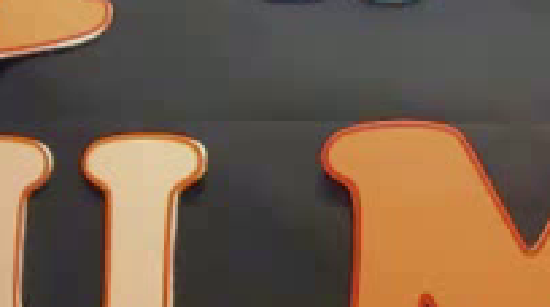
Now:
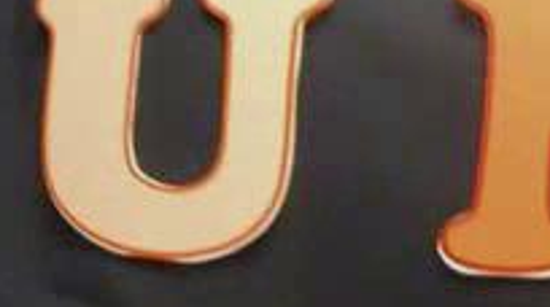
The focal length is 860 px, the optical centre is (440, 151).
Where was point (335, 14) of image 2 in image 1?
[208, 185]
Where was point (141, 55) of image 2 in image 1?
[27, 220]
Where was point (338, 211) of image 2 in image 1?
out of view
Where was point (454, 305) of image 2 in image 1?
out of view
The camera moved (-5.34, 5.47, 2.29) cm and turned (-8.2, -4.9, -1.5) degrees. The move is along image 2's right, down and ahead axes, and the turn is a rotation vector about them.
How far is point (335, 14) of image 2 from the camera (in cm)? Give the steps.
Match in image 1: (208, 185)
Lens distortion: too large to triangulate
Depth ~ 79.2 cm
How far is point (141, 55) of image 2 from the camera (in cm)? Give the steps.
Match in image 1: (27, 220)
Lens distortion: too large to triangulate
Depth ~ 82.0 cm
